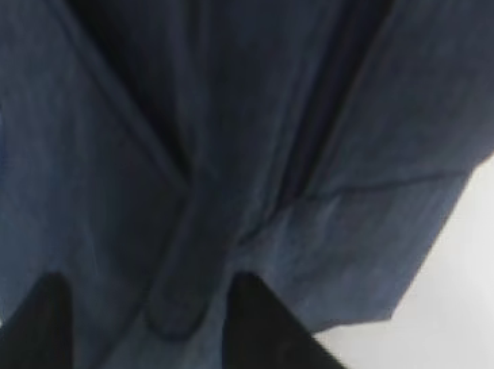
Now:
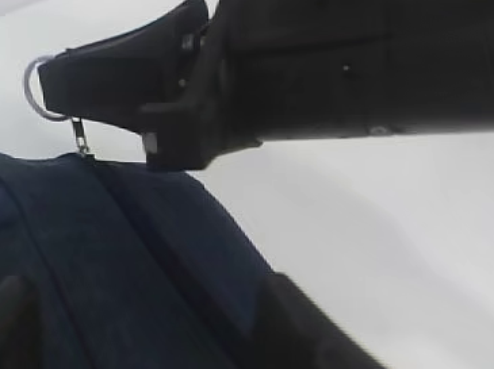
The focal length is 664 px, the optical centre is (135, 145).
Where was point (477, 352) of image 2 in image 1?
out of view
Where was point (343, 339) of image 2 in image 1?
on the gripper
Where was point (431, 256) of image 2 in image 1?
out of view
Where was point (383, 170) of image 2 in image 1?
out of view
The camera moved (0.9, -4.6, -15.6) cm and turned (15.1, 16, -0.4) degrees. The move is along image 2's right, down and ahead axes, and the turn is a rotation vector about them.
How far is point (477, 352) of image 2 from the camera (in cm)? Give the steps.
Same point in image 1: out of view, so can't triangulate
Estimated depth ≈ 47.1 cm
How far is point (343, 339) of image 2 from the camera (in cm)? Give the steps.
Same point in image 1: it moves with the camera, so can't triangulate
Estimated depth ≈ 9.4 cm
